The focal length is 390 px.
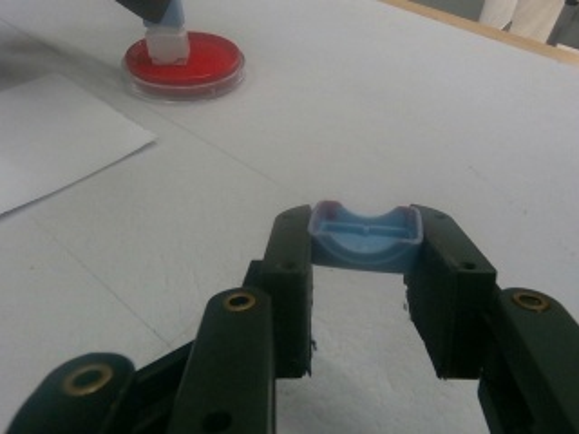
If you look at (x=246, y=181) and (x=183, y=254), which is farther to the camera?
(x=246, y=181)

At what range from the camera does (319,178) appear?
0.21m

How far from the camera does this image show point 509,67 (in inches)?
12.39

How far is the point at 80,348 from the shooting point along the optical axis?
0.471 ft

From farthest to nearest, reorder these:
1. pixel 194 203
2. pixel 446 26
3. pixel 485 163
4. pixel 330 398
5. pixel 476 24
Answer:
1. pixel 476 24
2. pixel 446 26
3. pixel 485 163
4. pixel 194 203
5. pixel 330 398

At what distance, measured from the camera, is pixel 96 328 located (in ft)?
0.49

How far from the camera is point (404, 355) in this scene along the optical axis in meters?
0.14

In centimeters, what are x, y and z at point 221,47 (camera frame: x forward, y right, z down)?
(28.4, -4.7, -12.0)

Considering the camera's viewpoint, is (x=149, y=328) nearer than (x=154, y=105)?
Yes

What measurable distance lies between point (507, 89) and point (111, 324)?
0.30 m

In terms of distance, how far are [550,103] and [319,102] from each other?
0.18 meters

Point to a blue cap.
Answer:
[364, 239]

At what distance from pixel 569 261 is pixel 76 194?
0.24m

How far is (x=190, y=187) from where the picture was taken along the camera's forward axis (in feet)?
0.67

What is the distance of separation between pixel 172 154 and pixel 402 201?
0.13 m

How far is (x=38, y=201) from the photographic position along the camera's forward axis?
193 millimetres

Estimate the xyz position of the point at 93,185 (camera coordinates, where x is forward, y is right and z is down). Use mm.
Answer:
(202, -96, -16)

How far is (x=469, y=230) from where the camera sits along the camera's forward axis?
186 millimetres
